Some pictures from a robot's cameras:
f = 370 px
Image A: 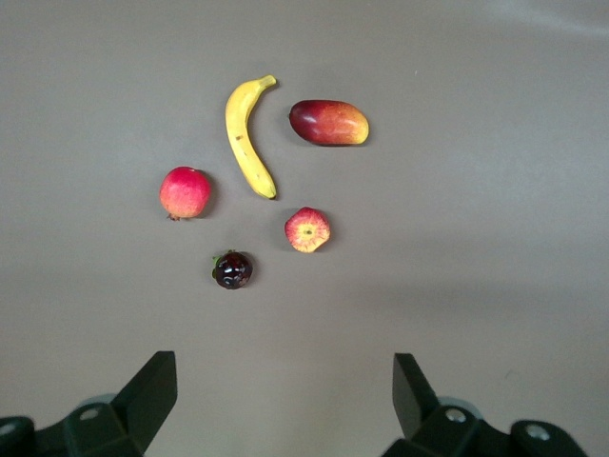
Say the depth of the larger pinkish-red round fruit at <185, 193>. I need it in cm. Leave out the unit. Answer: 55.3
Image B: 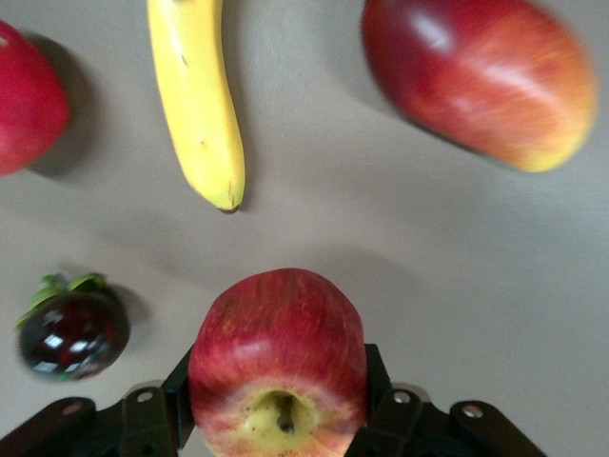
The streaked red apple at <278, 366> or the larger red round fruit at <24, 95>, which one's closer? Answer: streaked red apple
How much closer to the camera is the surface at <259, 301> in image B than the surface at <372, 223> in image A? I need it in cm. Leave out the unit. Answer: 47.3
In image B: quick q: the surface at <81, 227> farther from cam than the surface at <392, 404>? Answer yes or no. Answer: yes
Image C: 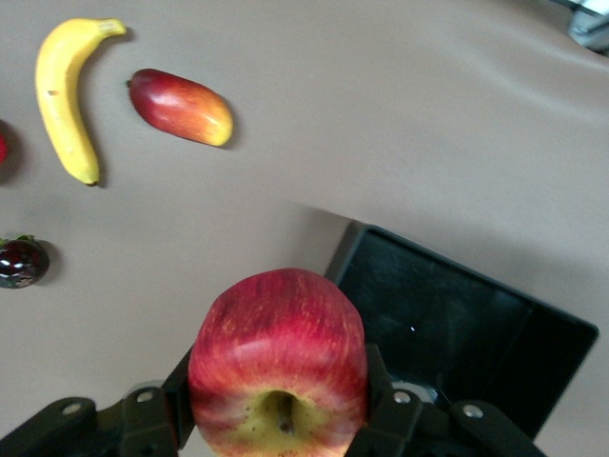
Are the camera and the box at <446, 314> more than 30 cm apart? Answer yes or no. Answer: yes
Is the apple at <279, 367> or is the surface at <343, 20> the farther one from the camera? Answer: surface at <343, 20>
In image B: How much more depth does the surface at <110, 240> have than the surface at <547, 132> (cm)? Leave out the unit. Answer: 8.1
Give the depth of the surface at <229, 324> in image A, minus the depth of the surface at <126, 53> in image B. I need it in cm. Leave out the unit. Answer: 43.5
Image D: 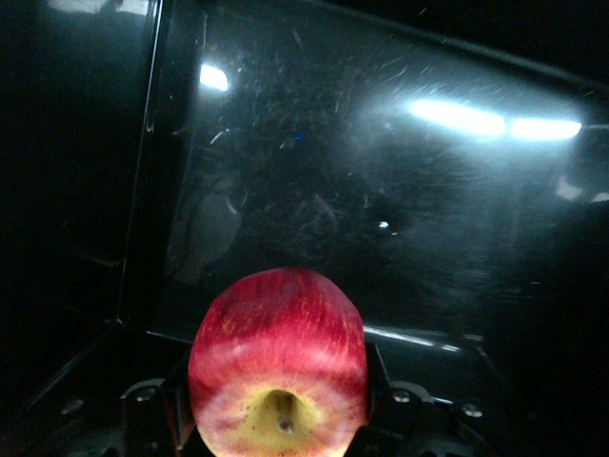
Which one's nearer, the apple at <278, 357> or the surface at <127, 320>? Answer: apple at <278, 357>
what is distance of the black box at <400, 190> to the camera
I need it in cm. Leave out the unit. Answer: 21.8
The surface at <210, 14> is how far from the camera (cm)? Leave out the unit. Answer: 19.3
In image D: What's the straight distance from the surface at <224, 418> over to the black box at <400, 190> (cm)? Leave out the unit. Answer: 15.2
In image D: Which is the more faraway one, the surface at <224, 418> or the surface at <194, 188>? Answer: surface at <194, 188>
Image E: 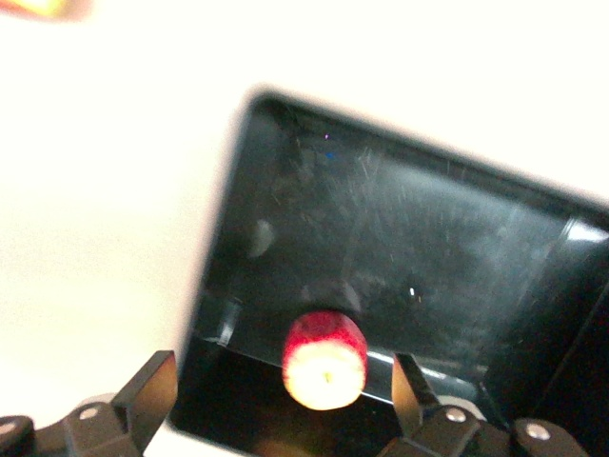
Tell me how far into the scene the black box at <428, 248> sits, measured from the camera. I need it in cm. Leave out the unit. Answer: 31.5
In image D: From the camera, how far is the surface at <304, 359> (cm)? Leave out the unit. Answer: 12.0
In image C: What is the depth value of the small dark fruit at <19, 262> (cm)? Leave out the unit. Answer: 43.3
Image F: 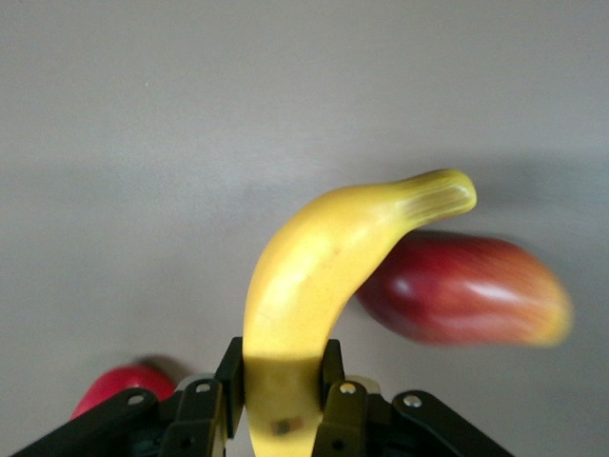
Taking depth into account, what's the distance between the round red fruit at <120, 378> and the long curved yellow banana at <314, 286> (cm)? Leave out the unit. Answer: 21.0
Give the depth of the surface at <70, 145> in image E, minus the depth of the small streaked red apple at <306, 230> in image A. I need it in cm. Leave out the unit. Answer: -23.1
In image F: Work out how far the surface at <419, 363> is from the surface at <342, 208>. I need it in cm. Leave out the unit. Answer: 17.8
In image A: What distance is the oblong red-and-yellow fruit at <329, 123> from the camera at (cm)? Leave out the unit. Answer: 54.4
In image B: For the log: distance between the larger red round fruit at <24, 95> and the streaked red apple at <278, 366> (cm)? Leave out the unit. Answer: 17.5
